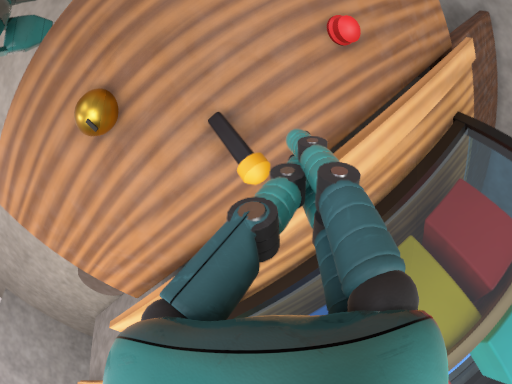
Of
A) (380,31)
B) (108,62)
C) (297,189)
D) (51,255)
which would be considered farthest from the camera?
(51,255)

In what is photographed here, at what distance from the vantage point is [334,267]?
6.8cm

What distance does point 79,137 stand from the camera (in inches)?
8.39

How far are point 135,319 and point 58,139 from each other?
42.2cm

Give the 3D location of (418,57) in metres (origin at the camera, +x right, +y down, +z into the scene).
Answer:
(0.348, -0.288, 0.273)

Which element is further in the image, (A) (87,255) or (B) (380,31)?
(A) (87,255)

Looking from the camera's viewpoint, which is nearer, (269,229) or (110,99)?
(269,229)

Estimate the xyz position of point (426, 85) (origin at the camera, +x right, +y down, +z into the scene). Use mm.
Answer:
(305, -191, 242)

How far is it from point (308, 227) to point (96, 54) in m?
0.43

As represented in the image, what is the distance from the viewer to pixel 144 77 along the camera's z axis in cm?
20.7

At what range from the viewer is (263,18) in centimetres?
20.3

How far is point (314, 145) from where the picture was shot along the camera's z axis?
9.7cm

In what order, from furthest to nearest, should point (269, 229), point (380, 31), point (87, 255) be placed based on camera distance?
point (87, 255) > point (380, 31) > point (269, 229)

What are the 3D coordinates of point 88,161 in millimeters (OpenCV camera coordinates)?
(-253, -46, 235)

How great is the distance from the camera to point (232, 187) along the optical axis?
329mm

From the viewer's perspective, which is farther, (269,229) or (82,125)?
(82,125)

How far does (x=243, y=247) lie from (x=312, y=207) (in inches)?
1.88

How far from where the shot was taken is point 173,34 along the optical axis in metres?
0.19

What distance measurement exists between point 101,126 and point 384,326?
0.972 ft

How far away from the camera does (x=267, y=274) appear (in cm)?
39.9

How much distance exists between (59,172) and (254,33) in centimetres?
36.3

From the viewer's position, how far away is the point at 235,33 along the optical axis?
0.682ft

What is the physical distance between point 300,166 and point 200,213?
26.7 centimetres
